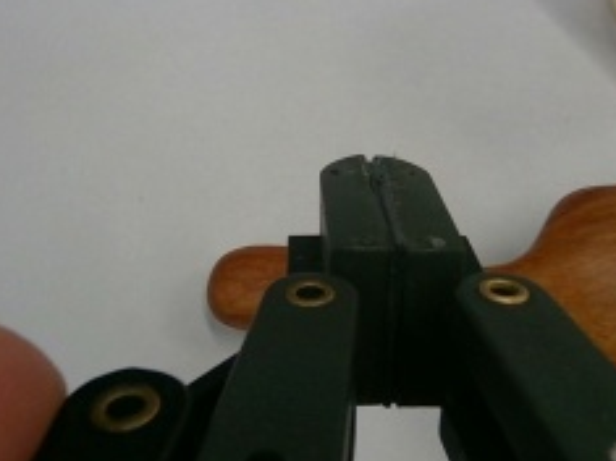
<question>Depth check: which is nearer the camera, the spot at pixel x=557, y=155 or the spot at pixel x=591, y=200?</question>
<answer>the spot at pixel x=591, y=200</answer>
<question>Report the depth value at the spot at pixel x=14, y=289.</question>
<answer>0.208 m</answer>
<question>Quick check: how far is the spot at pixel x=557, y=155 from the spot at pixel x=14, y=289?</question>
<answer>0.217 m</answer>
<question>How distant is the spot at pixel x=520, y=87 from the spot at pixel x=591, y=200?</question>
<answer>0.087 m</answer>
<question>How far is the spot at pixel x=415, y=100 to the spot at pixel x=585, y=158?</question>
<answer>0.075 m</answer>
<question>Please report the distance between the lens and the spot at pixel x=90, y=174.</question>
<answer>0.233 m</answer>
